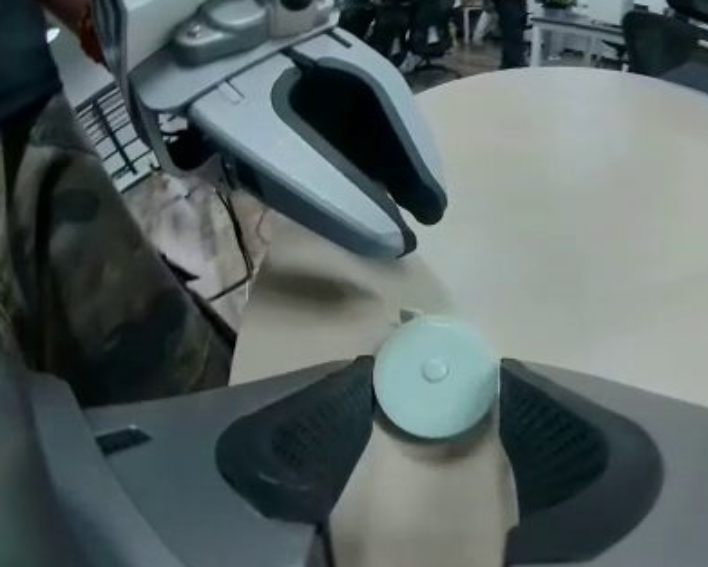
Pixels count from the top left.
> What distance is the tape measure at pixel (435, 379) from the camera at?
about 10.4 cm
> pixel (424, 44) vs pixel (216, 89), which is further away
pixel (424, 44)
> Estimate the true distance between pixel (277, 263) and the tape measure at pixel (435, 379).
about 13.8 cm
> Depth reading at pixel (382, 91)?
about 11.1 cm
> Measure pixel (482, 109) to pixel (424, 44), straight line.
about 254.2 cm
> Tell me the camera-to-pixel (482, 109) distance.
about 27.9 cm
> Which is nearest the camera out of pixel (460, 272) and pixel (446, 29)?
pixel (460, 272)
